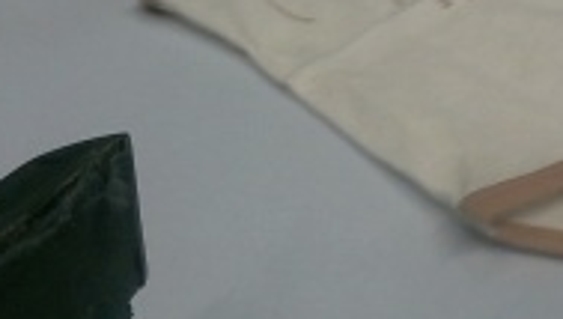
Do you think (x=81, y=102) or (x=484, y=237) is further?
(x=81, y=102)

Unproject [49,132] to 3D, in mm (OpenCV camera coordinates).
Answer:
(-81, -10, 248)

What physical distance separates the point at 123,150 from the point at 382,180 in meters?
0.14

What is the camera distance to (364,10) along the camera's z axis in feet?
0.96

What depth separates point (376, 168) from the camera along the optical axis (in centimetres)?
21.7

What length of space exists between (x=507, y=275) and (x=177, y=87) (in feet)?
0.48

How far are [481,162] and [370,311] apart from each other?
0.228 ft

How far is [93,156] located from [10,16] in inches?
10.24

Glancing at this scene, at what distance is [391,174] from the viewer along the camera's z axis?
213mm

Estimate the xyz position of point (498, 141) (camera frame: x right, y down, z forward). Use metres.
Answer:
(0.077, -0.006, 0.219)

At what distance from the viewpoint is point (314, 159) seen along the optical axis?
22.3 centimetres

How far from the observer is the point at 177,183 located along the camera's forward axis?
0.22 metres

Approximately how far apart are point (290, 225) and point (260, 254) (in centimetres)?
1.4

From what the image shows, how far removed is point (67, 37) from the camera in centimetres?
29.7

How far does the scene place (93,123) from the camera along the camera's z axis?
0.819ft

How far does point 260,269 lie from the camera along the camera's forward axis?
0.627 feet

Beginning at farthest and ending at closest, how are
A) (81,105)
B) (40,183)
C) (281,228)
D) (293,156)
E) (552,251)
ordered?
(81,105)
(293,156)
(281,228)
(552,251)
(40,183)

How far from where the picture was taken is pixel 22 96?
26.6 cm

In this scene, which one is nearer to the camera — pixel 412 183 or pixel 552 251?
pixel 552 251

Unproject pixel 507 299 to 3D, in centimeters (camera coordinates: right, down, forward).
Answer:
(6.3, 3.9, 17.3)

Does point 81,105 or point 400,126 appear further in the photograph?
point 81,105

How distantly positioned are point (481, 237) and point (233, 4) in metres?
0.17

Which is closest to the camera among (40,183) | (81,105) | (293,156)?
(40,183)
